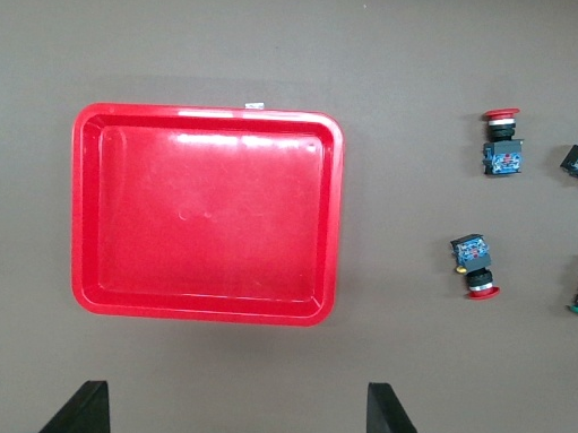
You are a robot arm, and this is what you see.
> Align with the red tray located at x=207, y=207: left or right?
Going by the photo, left.
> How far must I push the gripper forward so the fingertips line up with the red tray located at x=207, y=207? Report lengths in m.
0.407 m in the pointing direction.
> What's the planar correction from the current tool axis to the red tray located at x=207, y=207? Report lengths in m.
Move the gripper 0.067 m left and 0.051 m up.
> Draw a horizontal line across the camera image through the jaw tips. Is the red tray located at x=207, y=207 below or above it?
The red tray located at x=207, y=207 appears above the jaw tips in the camera image.
